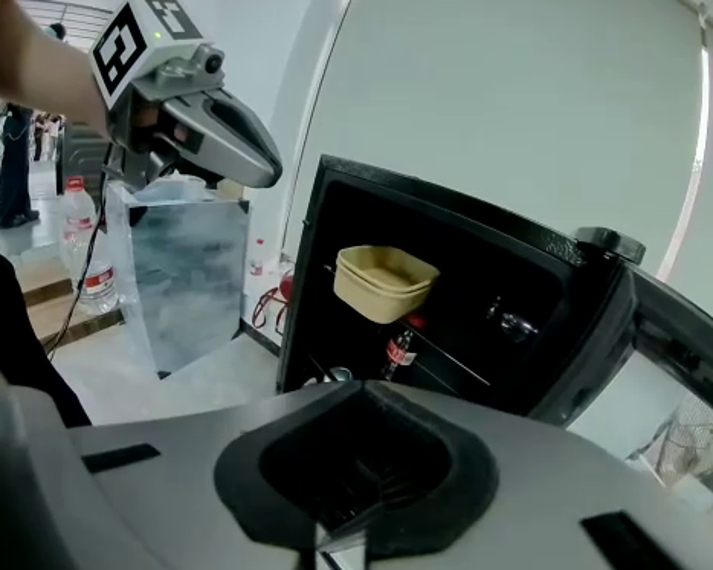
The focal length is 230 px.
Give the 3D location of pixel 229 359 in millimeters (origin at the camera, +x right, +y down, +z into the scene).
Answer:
(-686, 411, 1148)

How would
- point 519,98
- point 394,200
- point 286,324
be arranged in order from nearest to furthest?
point 394,200 → point 286,324 → point 519,98

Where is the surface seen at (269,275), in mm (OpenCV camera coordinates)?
(-467, -46, 1199)

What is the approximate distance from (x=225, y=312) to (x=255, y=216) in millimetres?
534

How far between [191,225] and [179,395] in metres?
0.770

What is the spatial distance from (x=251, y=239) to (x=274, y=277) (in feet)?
0.762

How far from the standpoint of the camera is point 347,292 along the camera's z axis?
302mm

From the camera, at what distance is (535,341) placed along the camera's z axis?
175 mm

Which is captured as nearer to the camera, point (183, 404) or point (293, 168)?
point (183, 404)

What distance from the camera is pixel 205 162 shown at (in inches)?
5.84

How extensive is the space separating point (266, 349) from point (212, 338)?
11.95 inches

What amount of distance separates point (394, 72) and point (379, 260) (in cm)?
94.4

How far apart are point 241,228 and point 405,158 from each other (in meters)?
0.805

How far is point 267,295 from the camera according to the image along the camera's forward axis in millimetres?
1125

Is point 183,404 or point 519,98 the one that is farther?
point 183,404

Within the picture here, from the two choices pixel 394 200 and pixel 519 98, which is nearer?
pixel 394 200

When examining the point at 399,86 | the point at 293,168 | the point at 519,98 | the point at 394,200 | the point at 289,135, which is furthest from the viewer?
the point at 293,168

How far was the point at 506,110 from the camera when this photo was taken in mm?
639

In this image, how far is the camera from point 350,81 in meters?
0.856

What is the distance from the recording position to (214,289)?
1017 mm

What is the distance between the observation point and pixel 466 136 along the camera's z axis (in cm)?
73.8

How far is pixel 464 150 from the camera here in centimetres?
75.9

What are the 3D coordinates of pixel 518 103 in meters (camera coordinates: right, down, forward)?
(0.607, -0.676, 0.607)
